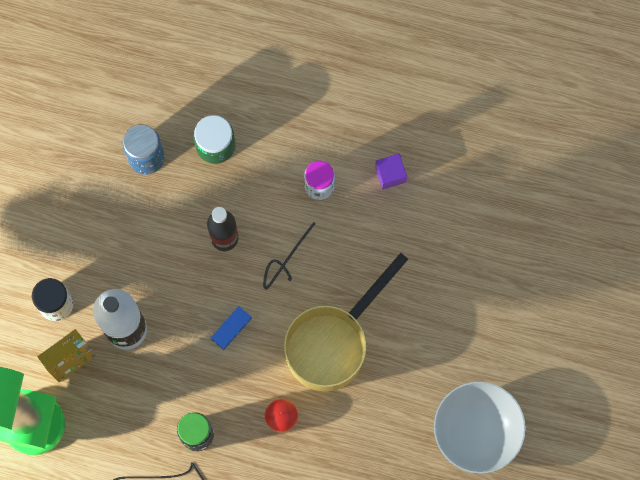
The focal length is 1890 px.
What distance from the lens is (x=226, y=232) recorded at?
3909 millimetres

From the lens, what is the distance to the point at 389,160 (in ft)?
13.26

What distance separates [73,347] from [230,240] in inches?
15.88

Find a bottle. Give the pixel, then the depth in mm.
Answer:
(222, 229), 3894 mm

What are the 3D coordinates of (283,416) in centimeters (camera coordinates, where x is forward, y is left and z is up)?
(392.0, 7.6, -36.6)

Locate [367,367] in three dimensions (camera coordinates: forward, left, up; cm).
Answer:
(400.5, -10.1, -27.0)

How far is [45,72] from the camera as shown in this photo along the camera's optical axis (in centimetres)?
414.0

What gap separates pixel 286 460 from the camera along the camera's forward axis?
13.008 feet

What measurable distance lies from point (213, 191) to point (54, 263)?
0.37m

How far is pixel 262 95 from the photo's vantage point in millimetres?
4129

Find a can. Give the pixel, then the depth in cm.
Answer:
[52,299], 392.4 cm

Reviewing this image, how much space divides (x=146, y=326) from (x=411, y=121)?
727mm

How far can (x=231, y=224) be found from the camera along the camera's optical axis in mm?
3907

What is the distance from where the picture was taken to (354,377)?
398.2 cm

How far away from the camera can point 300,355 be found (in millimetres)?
4007

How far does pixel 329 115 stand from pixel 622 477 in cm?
99.6
